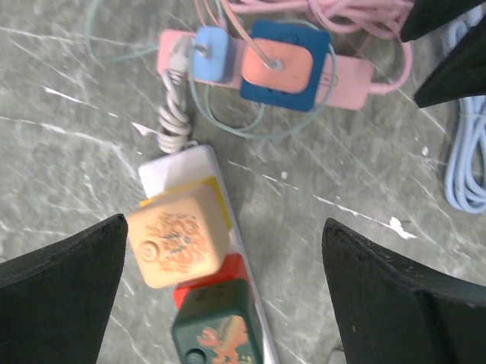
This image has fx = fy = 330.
Is the white power strip at x=187, y=166 sitting left or right of the fingertips? -> Left
how far do the fingers have to go forward to get to the pink power strip at x=353, y=80 -> About 17.7 cm
how far forward along the gripper's axis is the white power strip at x=187, y=166 relative to the finger tips -> About 14.1 cm
